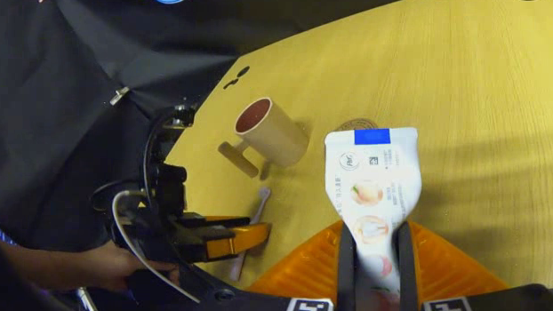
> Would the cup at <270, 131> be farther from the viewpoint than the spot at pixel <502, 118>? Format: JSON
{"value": true}
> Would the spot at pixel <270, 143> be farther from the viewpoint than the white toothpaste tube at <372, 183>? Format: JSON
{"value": true}
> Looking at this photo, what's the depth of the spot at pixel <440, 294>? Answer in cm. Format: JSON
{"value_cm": 8}
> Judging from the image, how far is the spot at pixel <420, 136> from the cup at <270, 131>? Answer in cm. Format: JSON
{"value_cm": 22}
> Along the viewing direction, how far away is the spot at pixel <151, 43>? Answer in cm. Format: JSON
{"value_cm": 83}
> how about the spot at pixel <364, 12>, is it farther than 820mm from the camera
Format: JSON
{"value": false}
